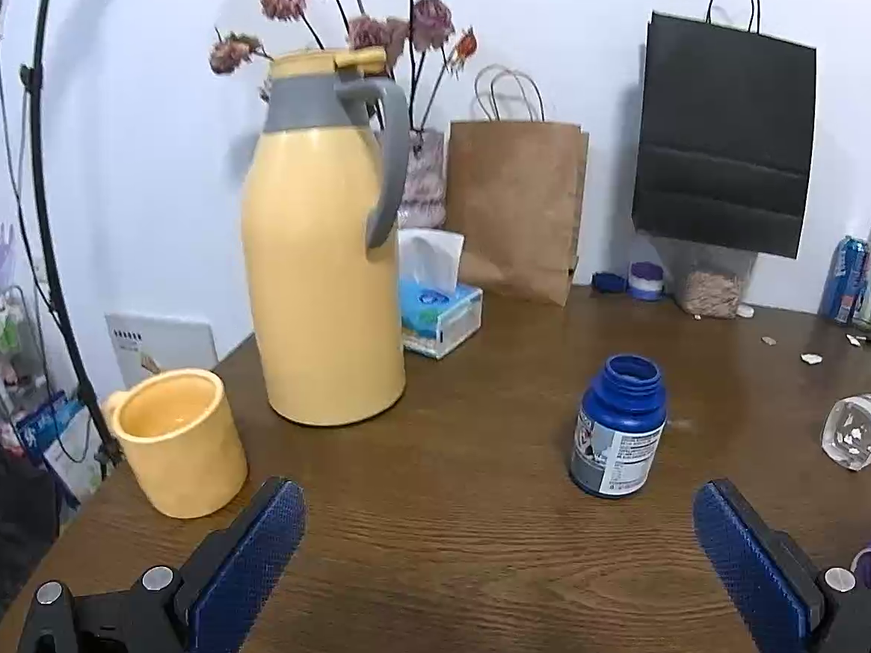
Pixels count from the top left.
Hey, in this wrist-cam shot, is the tissue box located at (439, 314) down or up from the blue capless bottle?
up
So to get the yellow jug to the tissue box located at (439, 314), are we moving it closer to the camera or farther from the camera?
farther
right or left: where does the tissue box located at (439, 314) have to go to get to the blue capless bottle?
right
Compared to the yellow jug, is the blue capless bottle more to the left or to the right in this photo?
right
Which way does the tissue box located at (439, 314) need to move relative to the camera to reach the blue capless bottle, farther or closer?
closer
Considering only the image's vertical axis, to reach the blue capless bottle, which way does the yellow jug need to move?
down
